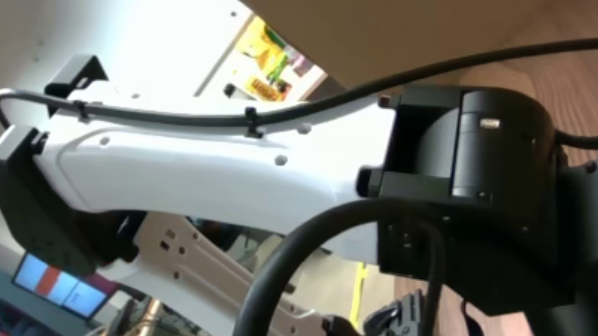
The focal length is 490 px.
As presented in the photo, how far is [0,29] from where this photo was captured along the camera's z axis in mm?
2624

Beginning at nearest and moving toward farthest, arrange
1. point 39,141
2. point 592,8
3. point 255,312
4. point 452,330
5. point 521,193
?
1. point 255,312
2. point 521,193
3. point 39,141
4. point 452,330
5. point 592,8

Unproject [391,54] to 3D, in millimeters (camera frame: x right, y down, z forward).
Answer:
(147, -184, 826)

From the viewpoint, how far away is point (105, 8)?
252.9cm

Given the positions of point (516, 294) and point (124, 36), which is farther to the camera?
point (124, 36)

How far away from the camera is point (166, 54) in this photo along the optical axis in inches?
103.89

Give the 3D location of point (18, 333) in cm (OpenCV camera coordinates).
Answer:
(-131.9, 77.9, 208.9)

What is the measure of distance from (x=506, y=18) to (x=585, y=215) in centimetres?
63.1

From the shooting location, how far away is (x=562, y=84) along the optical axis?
61.9cm

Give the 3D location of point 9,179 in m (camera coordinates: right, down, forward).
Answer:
(-0.149, 0.006, 0.233)

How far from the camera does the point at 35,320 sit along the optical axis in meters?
2.080

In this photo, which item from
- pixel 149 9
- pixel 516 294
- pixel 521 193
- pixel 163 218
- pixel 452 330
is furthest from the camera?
pixel 149 9

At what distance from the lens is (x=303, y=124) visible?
219 mm

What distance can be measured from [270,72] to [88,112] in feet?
6.975

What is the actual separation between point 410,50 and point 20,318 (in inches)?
83.99

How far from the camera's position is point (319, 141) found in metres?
0.209

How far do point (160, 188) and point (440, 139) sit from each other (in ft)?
0.426

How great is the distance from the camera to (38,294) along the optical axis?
180.6 centimetres

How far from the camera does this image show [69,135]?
9.15 inches

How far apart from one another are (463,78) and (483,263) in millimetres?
692

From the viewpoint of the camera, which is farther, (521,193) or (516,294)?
(516,294)

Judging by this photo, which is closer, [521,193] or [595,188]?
[521,193]

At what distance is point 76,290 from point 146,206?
1.765m
